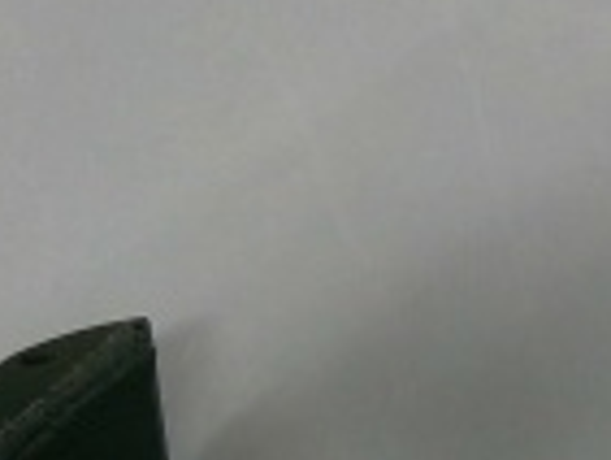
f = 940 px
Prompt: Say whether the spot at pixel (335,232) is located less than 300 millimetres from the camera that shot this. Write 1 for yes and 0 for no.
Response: 1

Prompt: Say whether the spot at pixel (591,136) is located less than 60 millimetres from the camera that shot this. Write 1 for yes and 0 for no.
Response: 0

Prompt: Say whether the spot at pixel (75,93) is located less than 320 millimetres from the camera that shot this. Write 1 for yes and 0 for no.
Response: 1

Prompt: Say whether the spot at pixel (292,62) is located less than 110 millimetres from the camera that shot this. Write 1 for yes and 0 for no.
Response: 0

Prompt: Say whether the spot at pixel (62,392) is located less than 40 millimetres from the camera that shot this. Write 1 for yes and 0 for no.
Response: 0

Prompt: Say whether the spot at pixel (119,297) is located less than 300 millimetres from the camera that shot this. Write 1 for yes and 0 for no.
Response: 1

